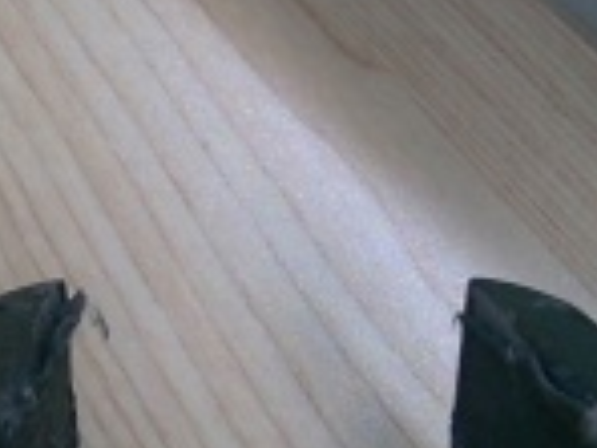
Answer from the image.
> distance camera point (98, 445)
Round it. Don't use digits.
fifteen centimetres
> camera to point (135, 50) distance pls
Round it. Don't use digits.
eighteen centimetres
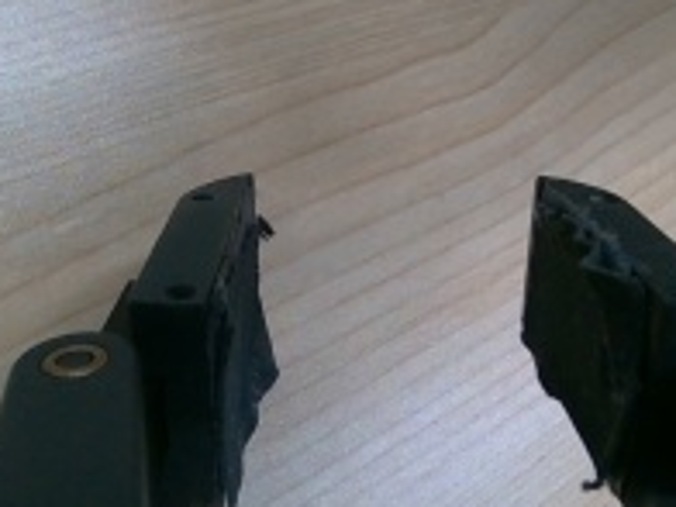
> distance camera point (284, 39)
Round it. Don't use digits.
fourteen centimetres
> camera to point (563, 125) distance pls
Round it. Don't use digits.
seventeen centimetres
